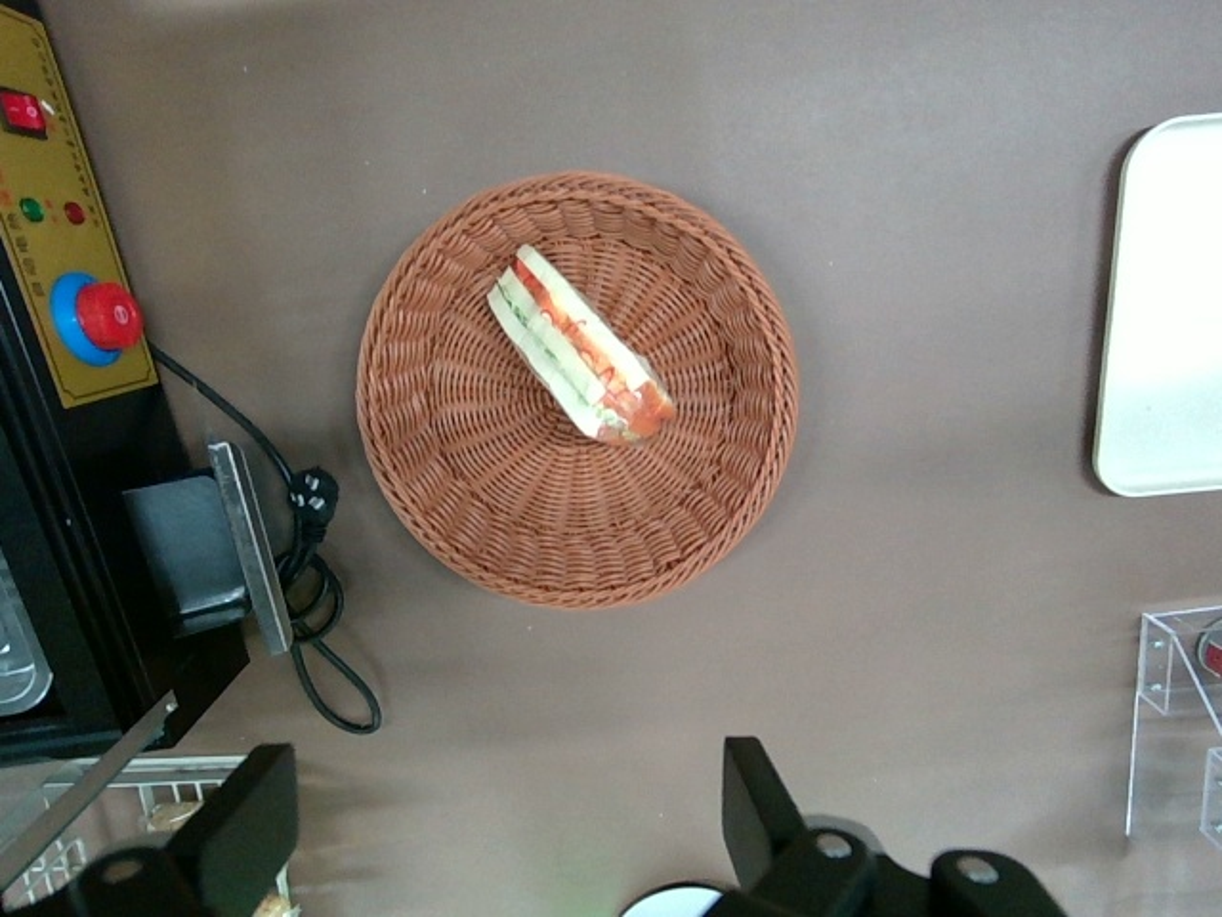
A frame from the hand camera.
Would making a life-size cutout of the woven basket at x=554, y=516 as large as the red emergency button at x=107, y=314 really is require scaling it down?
yes
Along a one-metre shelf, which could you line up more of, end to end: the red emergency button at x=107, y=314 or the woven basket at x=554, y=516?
the red emergency button
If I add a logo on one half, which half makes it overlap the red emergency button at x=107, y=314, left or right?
left
